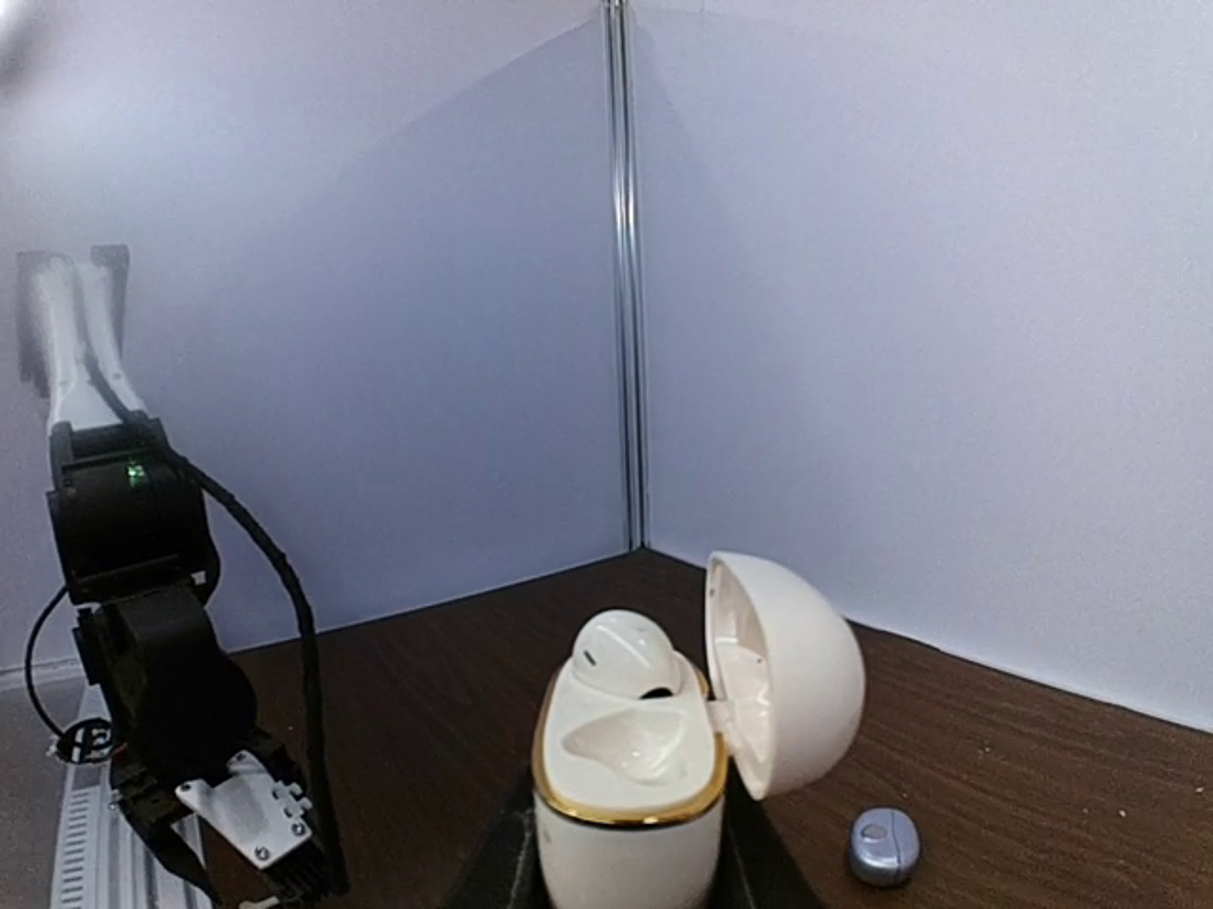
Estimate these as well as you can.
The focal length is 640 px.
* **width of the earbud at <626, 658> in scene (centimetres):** 1.5
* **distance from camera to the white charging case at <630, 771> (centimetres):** 7.0
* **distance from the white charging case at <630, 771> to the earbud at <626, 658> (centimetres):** 2.1
